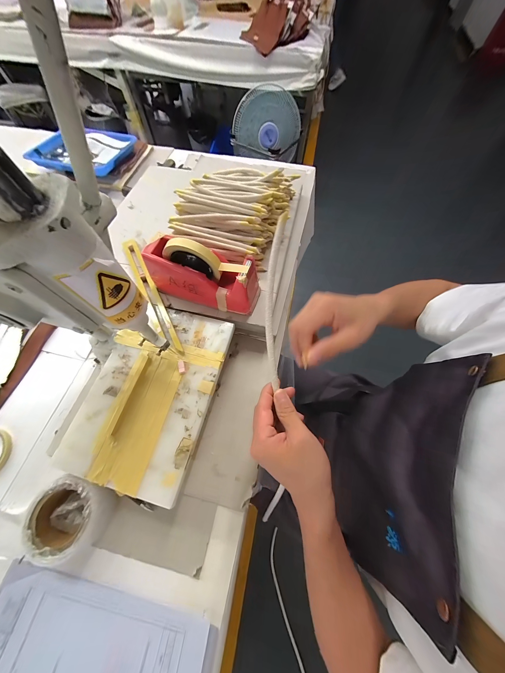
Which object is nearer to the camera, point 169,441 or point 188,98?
point 169,441

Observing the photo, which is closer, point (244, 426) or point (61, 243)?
point (61, 243)

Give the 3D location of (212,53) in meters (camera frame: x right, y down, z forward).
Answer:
(-0.217, -1.531, 1.192)

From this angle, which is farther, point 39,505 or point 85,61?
point 85,61

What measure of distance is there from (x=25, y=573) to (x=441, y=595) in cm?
51.2

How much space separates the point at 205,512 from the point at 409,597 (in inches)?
10.47

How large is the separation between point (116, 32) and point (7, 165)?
1.874m

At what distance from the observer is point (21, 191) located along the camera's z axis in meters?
0.143

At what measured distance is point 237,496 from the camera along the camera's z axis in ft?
1.161

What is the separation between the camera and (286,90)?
122.0 cm

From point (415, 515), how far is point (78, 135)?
460 mm

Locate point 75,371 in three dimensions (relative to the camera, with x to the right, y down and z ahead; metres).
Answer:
(-0.364, 0.073, 0.452)

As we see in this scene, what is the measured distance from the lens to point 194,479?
36.4 cm

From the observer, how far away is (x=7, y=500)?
352 millimetres

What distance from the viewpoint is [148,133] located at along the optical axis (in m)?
1.583

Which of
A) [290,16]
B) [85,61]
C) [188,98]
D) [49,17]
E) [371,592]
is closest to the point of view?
[49,17]

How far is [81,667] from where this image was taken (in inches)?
11.09

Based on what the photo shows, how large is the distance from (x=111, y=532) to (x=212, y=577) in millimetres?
165

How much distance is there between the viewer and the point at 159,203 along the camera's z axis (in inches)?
21.72

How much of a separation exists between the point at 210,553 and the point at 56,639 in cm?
21.6

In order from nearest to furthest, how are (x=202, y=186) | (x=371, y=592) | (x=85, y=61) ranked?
(x=371, y=592)
(x=202, y=186)
(x=85, y=61)

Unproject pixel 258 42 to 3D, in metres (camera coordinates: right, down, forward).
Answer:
(0.033, -1.537, 1.152)

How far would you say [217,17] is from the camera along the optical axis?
1343 mm
